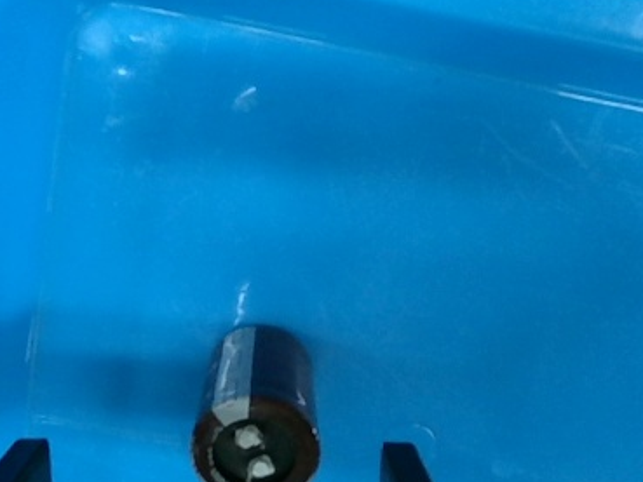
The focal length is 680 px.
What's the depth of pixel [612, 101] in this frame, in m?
0.181 m
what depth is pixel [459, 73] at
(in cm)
17.6 cm
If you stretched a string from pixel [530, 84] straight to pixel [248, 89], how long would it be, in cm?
7.2 cm
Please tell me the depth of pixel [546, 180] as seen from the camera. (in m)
0.185 m
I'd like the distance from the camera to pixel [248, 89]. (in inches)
6.8 in
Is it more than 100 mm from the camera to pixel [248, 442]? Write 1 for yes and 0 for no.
1
